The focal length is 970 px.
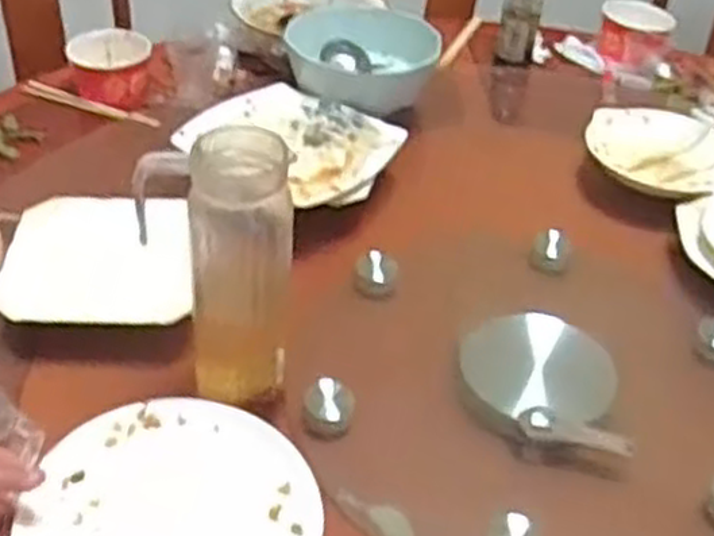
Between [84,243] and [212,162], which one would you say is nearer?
[212,162]

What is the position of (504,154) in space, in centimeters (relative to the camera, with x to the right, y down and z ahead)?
(19.8, -15.3, 131.1)

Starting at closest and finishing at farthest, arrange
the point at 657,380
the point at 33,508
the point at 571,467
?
the point at 33,508 < the point at 571,467 < the point at 657,380

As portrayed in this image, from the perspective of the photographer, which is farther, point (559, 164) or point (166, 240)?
point (559, 164)

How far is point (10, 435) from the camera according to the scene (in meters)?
0.729

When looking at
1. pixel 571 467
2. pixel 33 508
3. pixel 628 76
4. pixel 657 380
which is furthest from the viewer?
pixel 628 76

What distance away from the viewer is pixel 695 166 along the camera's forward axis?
1.192 metres

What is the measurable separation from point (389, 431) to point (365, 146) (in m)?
0.415

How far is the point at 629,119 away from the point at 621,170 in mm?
115

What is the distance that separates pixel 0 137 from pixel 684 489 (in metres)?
0.906

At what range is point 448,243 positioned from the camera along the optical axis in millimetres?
1090

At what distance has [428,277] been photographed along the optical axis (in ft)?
3.432

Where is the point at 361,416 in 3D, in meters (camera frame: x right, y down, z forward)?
(0.003, 0.135, 0.880)

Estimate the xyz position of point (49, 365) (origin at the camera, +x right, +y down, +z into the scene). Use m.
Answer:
(-0.294, 0.093, 0.914)

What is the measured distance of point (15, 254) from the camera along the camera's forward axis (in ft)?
3.096

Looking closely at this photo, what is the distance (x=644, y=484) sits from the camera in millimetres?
866

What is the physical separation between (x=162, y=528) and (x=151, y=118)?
2.201ft

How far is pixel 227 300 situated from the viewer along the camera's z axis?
31.25 inches

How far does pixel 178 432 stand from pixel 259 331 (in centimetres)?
10.7

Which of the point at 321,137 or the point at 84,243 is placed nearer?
the point at 84,243

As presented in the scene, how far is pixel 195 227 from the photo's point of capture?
0.767 metres

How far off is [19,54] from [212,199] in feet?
4.202

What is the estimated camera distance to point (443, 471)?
86.1 cm
